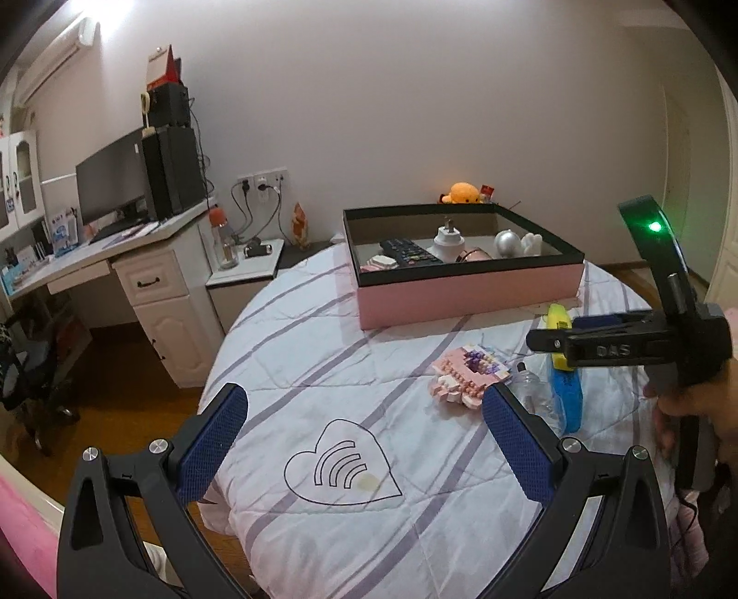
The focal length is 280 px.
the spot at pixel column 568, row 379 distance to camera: 173 millimetres
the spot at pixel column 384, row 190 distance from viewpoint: 1319 millimetres
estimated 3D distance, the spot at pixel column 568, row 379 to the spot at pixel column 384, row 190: 1301 millimetres
